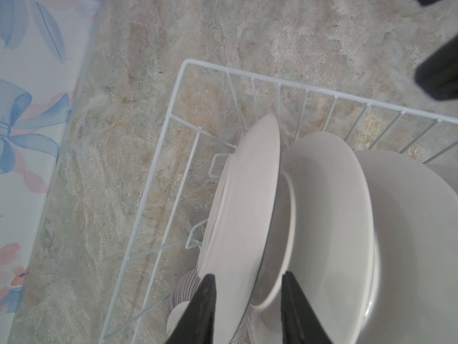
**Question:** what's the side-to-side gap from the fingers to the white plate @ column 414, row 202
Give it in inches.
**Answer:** 4.3 right

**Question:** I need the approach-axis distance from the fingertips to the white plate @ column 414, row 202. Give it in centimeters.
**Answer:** 4.3

